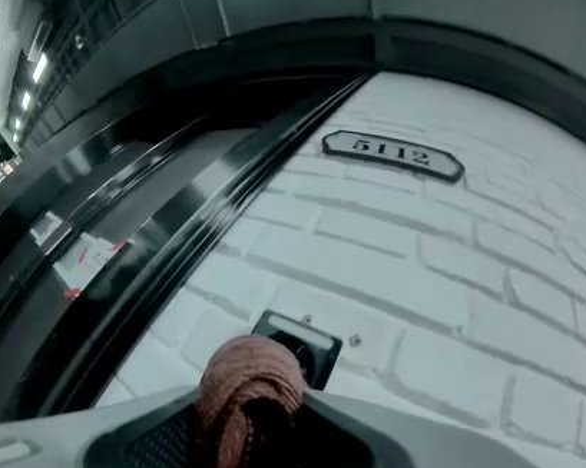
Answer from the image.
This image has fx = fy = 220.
Please identify which of the number plate at [394, 155] and the surface at [341, 189] is nearest the camera.
Answer:
The surface at [341, 189].
Who is nearer to the camera, the surface at [231, 249] or the cloth at [241, 418]?
Answer:
The cloth at [241, 418].
Report the depth value at the surface at [152, 201]. (Unit: centimetres)
Answer:
Roughly 74.5 centimetres.
Compute the depth of the surface at [208, 291] in camera coordinates. (Unit: centimetres)
Answer:
Roughly 22.2 centimetres.
From where this photo was taken, how far away is the surface at [217, 262]? (Unit: centimetres)
Answer:
Roughly 25.1 centimetres.
